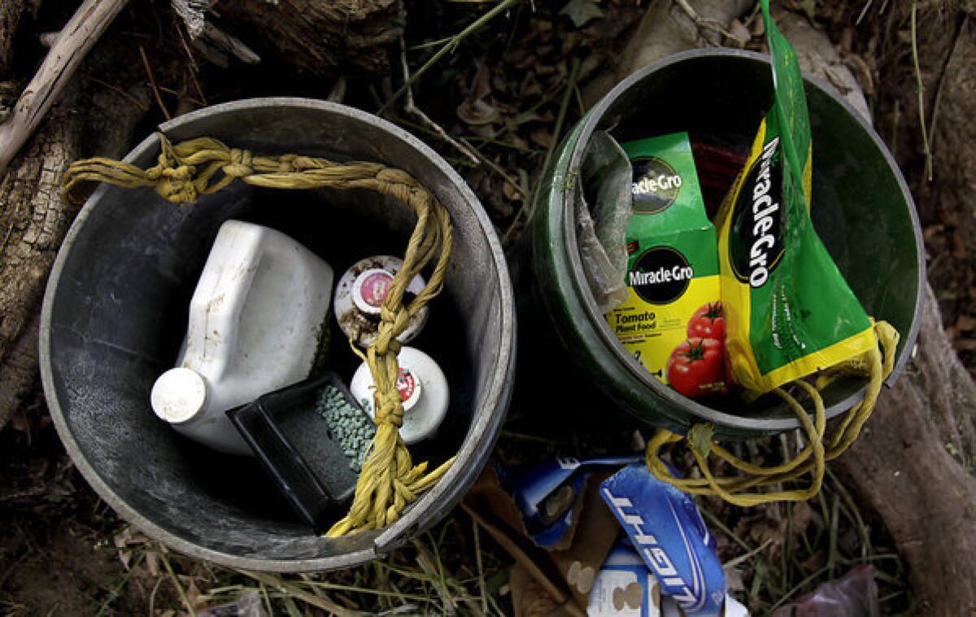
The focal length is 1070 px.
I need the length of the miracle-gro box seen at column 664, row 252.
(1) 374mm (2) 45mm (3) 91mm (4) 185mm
(4)

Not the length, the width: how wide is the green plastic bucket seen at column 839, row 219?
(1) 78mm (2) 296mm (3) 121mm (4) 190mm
(2)

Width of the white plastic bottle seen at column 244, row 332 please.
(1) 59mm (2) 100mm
(2)

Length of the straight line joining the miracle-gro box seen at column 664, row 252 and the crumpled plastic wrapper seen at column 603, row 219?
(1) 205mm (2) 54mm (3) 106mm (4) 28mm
(2)

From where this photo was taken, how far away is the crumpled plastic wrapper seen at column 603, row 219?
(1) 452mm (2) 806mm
(2)

